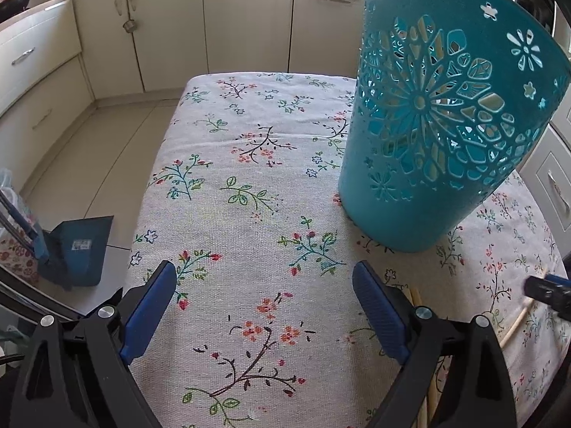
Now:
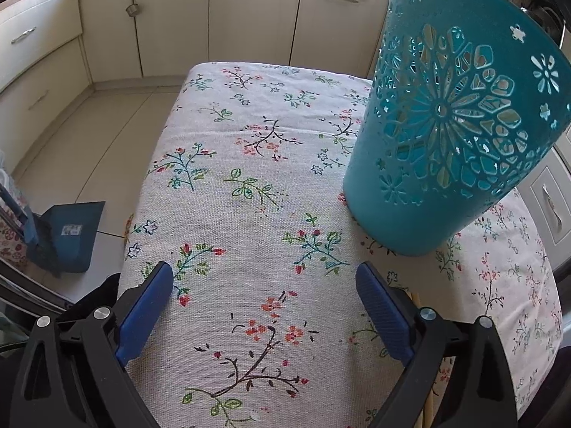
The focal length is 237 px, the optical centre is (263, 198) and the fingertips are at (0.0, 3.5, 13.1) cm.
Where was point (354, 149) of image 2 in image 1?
[345, 150]
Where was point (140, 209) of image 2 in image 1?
[141, 220]
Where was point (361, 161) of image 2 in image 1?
[351, 161]
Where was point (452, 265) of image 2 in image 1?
[454, 259]
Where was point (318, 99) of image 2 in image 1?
[313, 103]
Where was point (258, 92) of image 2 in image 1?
[252, 101]
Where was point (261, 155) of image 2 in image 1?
[255, 162]
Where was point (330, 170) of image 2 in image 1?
[324, 172]
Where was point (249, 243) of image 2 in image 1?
[244, 247]
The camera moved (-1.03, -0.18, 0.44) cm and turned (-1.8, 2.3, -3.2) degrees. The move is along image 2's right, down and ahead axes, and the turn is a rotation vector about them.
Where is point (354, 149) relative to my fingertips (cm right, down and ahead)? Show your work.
In image 1: (345, 150)
Lens distortion: too large to triangulate
Estimated depth ≈ 15.2 cm
Right of the camera ≈ 6.2 cm
Down from the camera ≈ -3.3 cm
From the fingertips = (right, down, depth) − fingertips = (6.2, -3.3, 15.2) − (0.0, 3.5, 13.1) = (6.2, -6.8, 2.1) cm
Between the fingers? no
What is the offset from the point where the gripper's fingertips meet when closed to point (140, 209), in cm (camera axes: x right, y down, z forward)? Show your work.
In image 1: (141, 220)
Lens distortion: too large to triangulate
Estimated depth ≈ 13.9 cm
Right of the camera ≈ -8.0 cm
Down from the camera ≈ 0.7 cm
From the fingertips = (right, down, depth) − fingertips = (-8.0, 0.7, 13.9) − (0.0, 3.5, 13.1) = (-8.0, -2.8, 0.8) cm
Between the fingers? no
